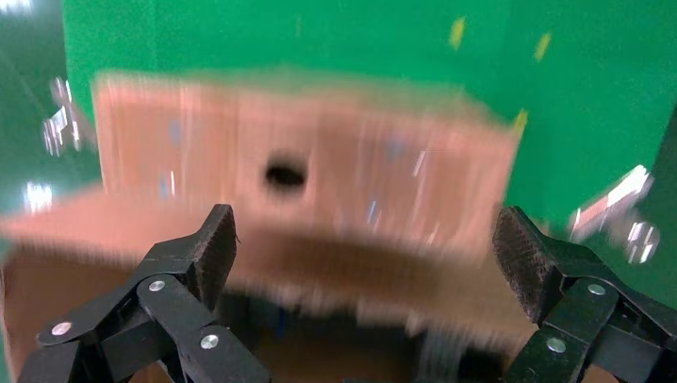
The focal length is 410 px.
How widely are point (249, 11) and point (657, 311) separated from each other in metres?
0.372

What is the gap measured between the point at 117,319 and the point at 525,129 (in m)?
0.380

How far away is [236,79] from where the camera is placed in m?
0.389

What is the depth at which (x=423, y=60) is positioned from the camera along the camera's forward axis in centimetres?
37.8

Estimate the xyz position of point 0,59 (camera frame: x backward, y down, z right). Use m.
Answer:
(-0.398, -0.126, -0.325)

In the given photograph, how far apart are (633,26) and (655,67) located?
0.142ft

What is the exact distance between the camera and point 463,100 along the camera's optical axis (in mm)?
384

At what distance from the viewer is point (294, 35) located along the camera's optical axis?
378mm

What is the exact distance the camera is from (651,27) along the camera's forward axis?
361mm

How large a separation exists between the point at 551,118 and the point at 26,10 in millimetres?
500

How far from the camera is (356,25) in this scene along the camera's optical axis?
1.228 ft

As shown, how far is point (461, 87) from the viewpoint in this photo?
382mm

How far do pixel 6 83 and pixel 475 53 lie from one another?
45.1 cm

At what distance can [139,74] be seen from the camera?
0.393m

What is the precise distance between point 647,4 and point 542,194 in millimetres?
188

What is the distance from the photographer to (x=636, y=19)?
1.182ft

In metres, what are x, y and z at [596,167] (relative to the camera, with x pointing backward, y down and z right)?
(-0.392, -0.023, 0.250)

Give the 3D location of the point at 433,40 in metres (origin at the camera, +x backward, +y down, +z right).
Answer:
(-0.374, -0.138, 0.086)
